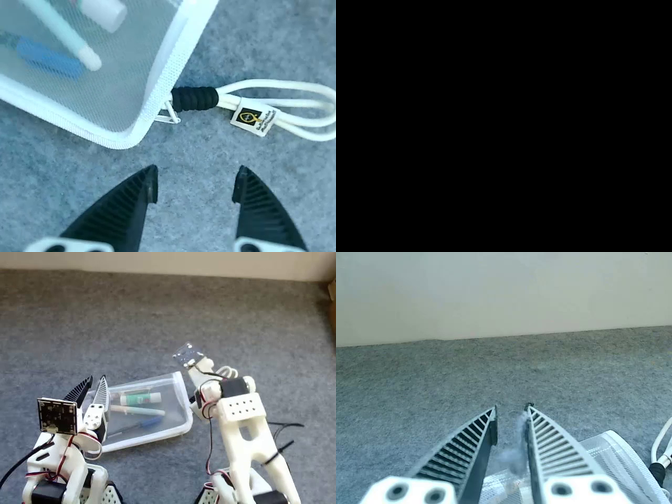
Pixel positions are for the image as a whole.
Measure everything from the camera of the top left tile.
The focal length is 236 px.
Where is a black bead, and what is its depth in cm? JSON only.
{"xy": [194, 98], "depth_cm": 17.1}
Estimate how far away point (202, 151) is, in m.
0.192
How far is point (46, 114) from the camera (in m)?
0.164
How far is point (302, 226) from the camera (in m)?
0.217
